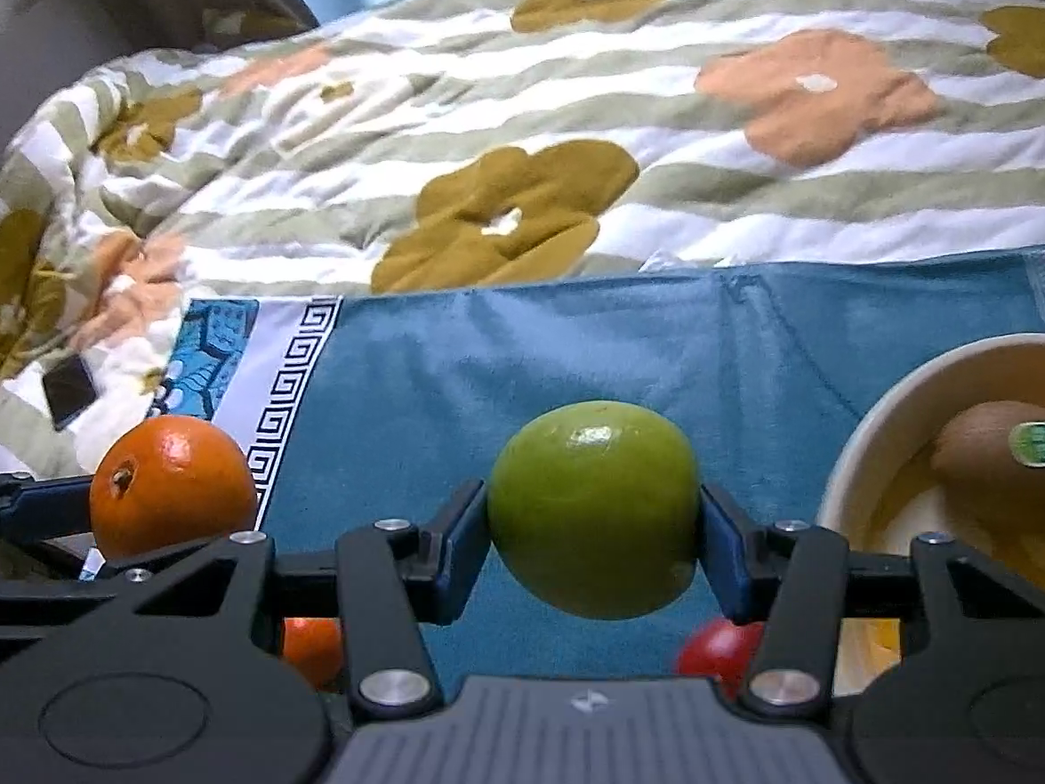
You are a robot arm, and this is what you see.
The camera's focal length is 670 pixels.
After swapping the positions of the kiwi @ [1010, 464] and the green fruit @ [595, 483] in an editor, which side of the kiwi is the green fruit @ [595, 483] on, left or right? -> right
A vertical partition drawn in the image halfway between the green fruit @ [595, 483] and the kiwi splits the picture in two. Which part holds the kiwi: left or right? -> right
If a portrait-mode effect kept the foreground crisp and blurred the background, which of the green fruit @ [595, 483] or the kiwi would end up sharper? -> the green fruit
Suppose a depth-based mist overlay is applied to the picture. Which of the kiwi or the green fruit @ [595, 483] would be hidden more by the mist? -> the kiwi
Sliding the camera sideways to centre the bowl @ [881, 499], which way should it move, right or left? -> right
